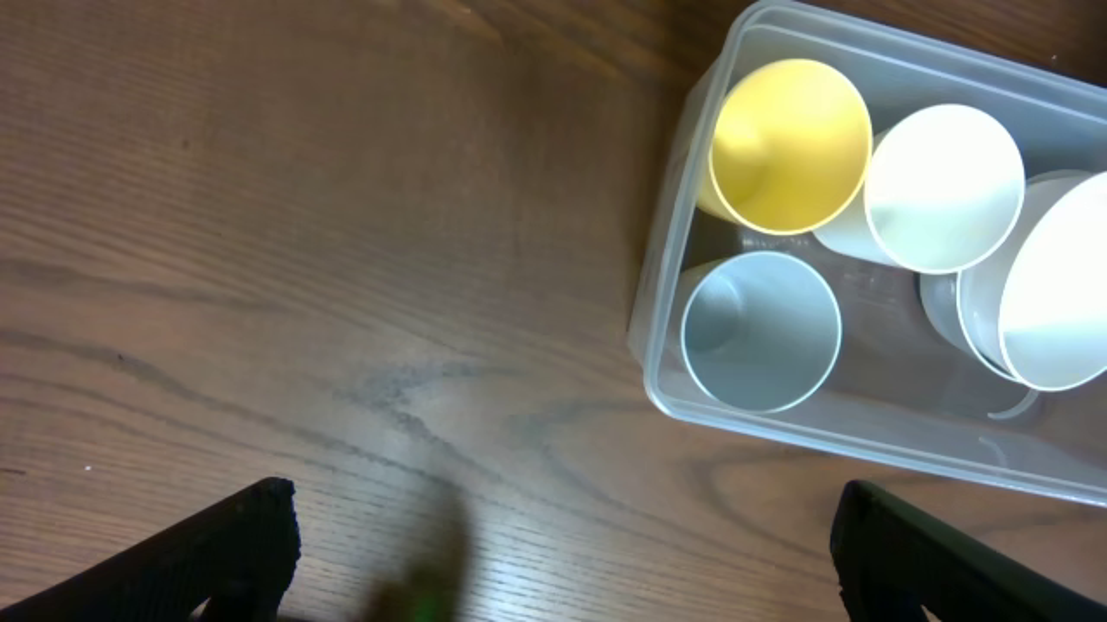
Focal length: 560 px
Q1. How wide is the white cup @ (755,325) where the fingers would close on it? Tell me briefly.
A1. Somewhere near 7.9 centimeters.

